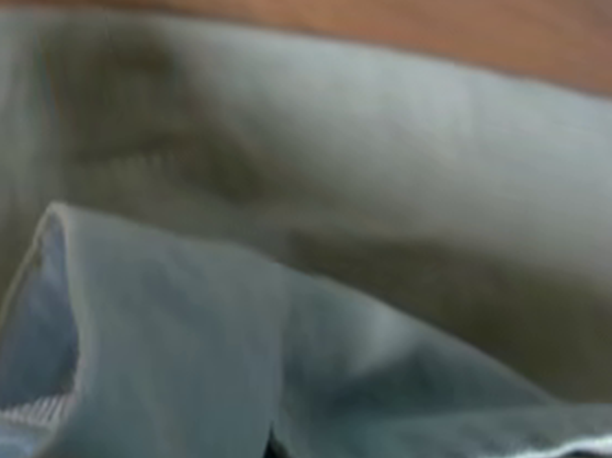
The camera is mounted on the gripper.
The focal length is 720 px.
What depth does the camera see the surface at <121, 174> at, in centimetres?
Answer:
About 29.0cm.
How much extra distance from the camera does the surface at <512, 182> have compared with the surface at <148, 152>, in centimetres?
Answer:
About 10.0cm.
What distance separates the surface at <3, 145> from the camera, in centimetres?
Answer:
About 26.9cm.
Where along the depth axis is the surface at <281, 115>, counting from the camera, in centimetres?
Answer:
About 33.7cm.
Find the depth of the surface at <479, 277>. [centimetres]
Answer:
About 37.4cm.
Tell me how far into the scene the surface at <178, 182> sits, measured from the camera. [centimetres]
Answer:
About 30.3cm.
